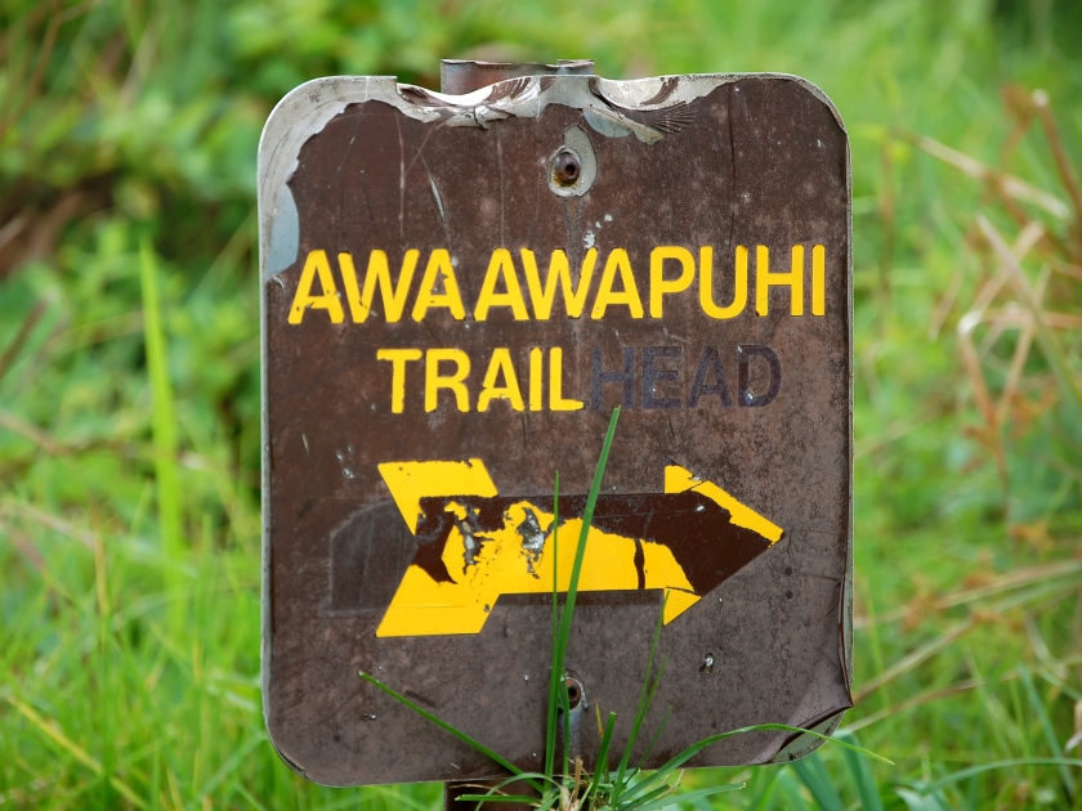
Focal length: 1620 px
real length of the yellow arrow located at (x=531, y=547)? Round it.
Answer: 19 centimeters
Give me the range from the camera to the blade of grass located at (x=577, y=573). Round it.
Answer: 82 centimeters
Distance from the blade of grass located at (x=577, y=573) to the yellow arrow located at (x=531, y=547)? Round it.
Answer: 3 centimeters
